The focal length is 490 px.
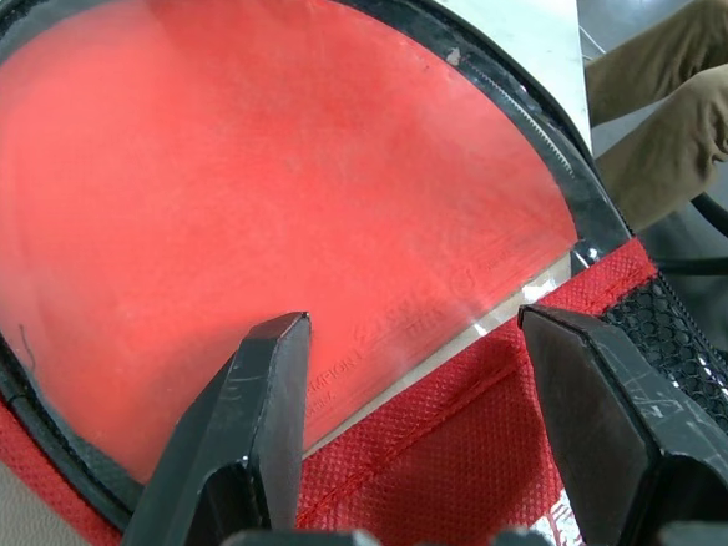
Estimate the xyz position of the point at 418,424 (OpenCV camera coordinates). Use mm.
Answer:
(11, 32, 103)

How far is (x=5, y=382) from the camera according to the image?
0.263 ft

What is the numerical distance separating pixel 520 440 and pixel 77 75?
0.141 m

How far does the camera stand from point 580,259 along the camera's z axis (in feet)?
0.440

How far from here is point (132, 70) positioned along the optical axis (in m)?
0.135

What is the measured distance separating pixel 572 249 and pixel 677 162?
0.783 meters

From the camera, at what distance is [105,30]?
0.137 meters

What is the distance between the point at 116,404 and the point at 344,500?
48mm

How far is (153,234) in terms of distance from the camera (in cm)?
11.8

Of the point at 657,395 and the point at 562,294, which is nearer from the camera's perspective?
the point at 657,395

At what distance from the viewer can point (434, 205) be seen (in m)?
0.146

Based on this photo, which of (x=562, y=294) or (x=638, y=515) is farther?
(x=562, y=294)

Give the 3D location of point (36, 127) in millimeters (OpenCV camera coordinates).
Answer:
(-78, -35, 117)

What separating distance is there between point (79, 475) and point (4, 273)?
4.6 cm

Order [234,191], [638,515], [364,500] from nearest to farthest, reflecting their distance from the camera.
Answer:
1. [638,515]
2. [364,500]
3. [234,191]

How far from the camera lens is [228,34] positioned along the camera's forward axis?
0.500 feet

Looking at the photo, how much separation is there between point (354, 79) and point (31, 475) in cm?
13.7

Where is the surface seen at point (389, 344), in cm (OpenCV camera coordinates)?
(0.6, 1.7, 11.7)

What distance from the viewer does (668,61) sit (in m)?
0.916

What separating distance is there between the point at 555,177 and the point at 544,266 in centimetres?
3.4

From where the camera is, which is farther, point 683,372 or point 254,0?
point 254,0

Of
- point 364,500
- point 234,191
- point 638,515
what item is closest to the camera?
point 638,515

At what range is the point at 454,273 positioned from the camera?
0.133m
